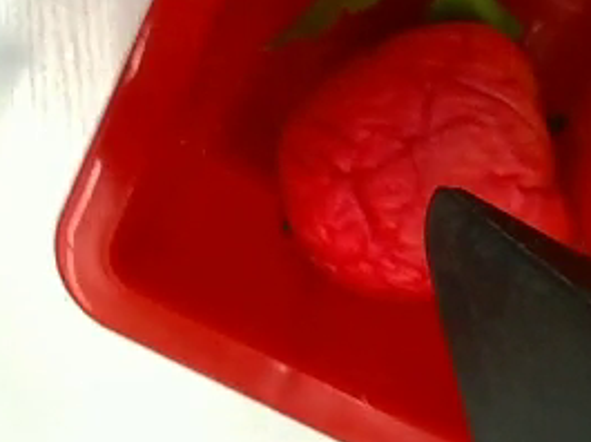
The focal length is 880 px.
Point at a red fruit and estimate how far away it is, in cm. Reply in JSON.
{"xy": [436, 110], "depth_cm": 18.7}
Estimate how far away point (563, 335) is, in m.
0.096
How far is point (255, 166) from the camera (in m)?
0.247
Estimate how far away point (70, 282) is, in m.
0.192
